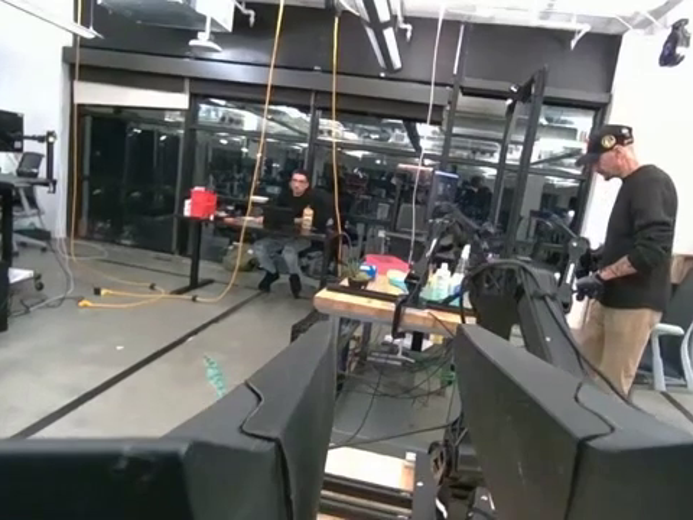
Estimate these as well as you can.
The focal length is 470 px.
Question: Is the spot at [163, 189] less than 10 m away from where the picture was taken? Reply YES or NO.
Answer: YES

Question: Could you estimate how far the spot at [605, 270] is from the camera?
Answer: 2.16 m

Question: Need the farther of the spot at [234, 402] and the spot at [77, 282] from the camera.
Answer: the spot at [77, 282]

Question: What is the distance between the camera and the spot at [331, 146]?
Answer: 5.05 m

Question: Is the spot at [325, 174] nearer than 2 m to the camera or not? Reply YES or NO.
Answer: NO

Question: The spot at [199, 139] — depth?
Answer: 5.34 m

